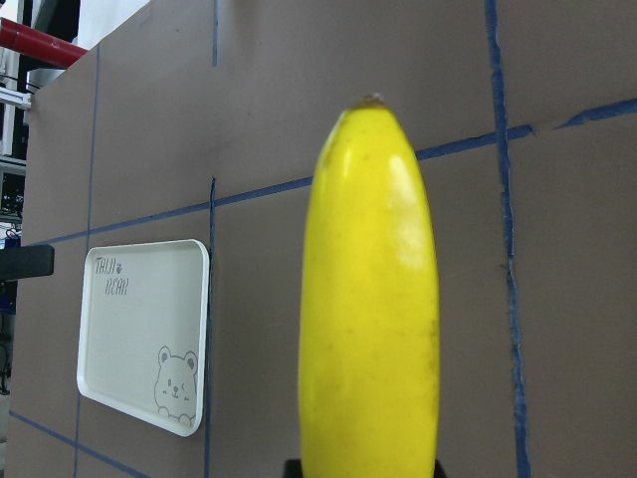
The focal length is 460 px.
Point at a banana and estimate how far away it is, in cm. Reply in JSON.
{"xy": [368, 348], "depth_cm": 10.4}
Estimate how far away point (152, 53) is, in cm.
80.4
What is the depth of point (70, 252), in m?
0.957
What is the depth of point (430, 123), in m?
0.433
